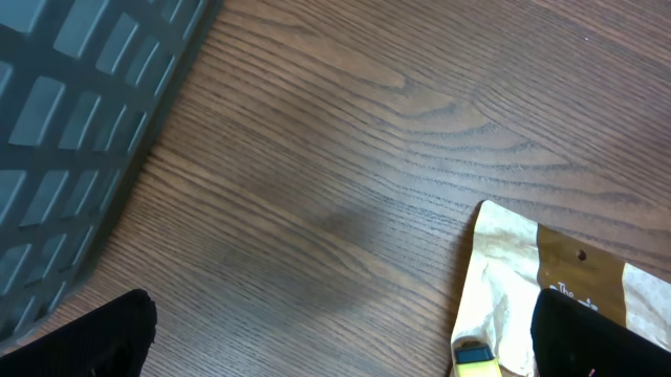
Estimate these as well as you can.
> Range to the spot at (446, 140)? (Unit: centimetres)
24.0 cm
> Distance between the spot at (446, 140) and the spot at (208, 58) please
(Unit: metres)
0.178 m
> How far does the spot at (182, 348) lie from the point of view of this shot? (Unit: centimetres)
24.0 cm
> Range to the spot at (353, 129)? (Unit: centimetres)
23.9 cm
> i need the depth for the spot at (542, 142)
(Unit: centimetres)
24.0 cm
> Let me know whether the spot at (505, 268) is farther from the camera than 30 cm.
Nope
